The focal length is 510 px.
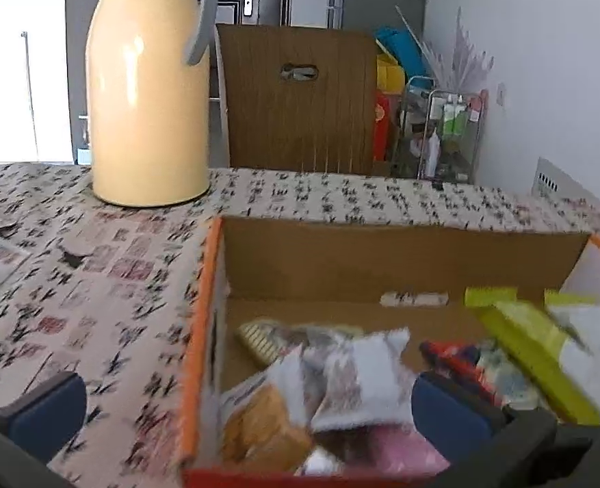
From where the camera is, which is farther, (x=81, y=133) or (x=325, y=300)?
(x=81, y=133)

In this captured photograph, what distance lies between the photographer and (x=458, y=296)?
41.9 centimetres

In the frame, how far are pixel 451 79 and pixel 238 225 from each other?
2.33 meters

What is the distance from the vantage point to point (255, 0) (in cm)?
434.8

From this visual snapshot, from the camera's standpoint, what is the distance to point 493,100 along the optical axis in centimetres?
193.6

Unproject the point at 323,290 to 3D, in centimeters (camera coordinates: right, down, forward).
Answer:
(1.8, 3.6, 40.2)

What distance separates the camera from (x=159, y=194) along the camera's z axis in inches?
21.21

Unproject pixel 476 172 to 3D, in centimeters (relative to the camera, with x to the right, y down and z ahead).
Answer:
(76.7, -30.9, 211.4)

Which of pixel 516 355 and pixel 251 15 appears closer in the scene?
pixel 516 355

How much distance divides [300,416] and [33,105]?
280.9cm

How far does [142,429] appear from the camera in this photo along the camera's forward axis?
0.27 metres

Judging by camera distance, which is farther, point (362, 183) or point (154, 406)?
point (362, 183)

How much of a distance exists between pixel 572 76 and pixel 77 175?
55.08 inches

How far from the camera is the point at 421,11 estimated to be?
2814mm

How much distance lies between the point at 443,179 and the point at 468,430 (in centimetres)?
218.0

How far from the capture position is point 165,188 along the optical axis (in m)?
0.54

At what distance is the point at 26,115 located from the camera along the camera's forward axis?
2502 millimetres

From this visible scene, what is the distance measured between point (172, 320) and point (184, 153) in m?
0.24

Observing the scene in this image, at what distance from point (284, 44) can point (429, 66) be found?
60.60 inches

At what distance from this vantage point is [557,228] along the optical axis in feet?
1.95

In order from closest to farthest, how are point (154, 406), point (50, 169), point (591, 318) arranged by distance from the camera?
point (154, 406) → point (591, 318) → point (50, 169)

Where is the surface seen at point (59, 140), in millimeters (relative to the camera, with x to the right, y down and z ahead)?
(-1330, -584, 2589)

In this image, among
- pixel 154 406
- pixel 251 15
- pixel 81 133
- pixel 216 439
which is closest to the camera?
pixel 216 439
